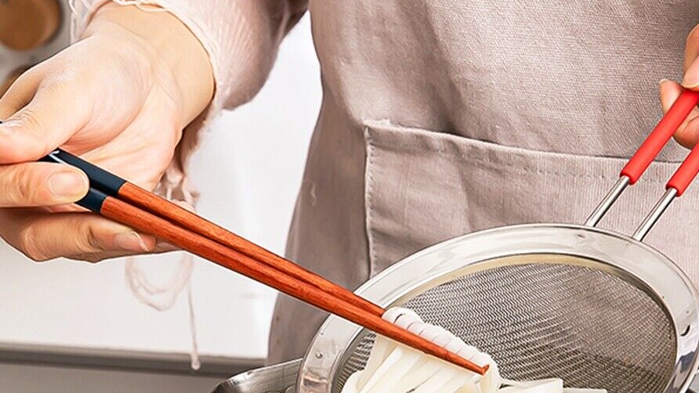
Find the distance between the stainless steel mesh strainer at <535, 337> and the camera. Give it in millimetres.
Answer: ~777 millimetres
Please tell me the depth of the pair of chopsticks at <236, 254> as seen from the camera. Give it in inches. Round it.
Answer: ~25 inches
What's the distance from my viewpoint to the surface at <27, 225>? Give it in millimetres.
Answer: ~717 millimetres
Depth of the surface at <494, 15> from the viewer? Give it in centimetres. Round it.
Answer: ~81 centimetres
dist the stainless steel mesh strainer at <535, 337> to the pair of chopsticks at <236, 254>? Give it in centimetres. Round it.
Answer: ~18 centimetres
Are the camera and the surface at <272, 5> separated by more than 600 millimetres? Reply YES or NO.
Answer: YES
